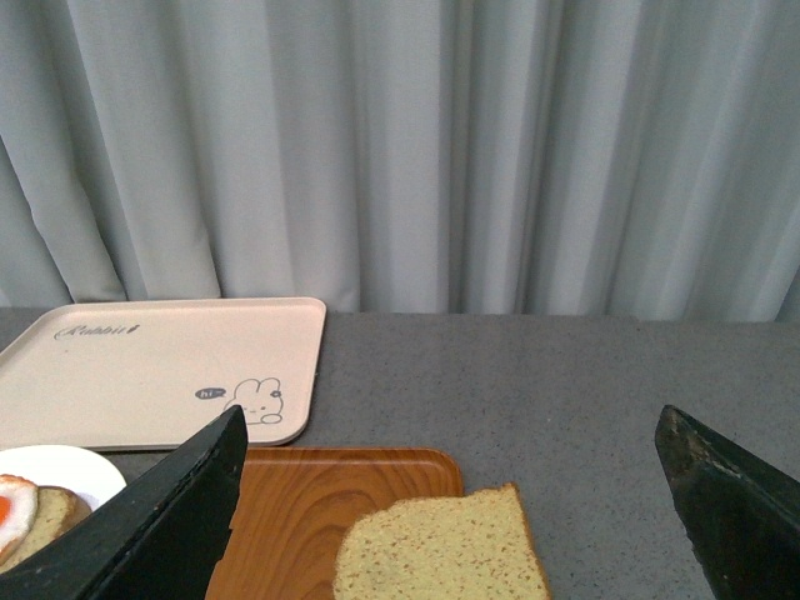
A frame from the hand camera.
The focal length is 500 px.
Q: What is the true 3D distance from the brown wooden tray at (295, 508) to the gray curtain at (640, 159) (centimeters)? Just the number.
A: 55.7
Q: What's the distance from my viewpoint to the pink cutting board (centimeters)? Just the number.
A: 57.0
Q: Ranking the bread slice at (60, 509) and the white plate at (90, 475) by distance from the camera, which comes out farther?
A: white plate
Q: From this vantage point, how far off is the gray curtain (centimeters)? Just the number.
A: 61.3
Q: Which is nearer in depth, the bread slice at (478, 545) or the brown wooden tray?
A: bread slice
